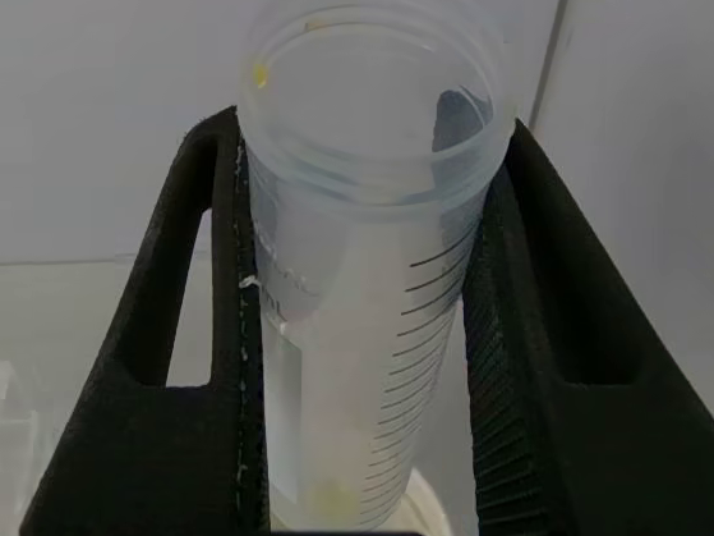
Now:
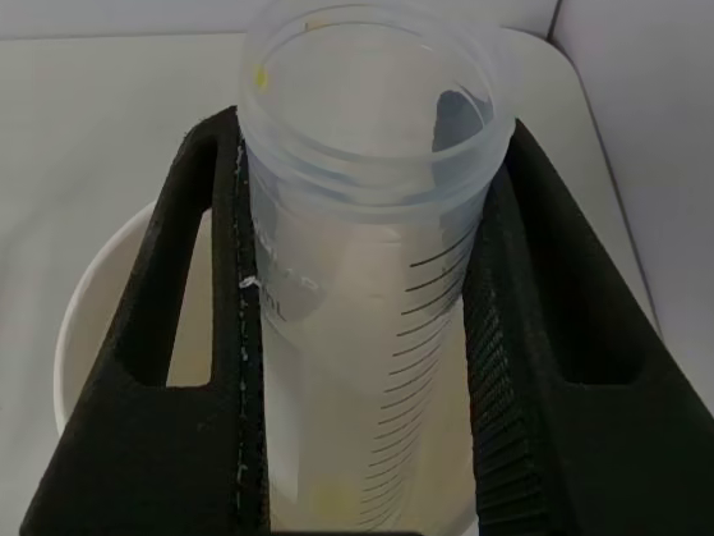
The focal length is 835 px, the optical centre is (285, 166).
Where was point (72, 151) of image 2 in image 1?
hidden
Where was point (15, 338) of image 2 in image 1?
hidden
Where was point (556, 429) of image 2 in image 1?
on the gripper
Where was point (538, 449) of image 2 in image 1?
on the gripper
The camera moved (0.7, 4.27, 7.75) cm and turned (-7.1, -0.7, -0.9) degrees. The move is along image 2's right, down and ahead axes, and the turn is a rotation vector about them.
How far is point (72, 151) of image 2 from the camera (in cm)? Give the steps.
Same point in image 1: hidden, so can't triangulate
Depth ≈ 28.3 cm
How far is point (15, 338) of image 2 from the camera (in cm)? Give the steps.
Same point in image 1: hidden, so can't triangulate
Depth ≈ 24.1 cm
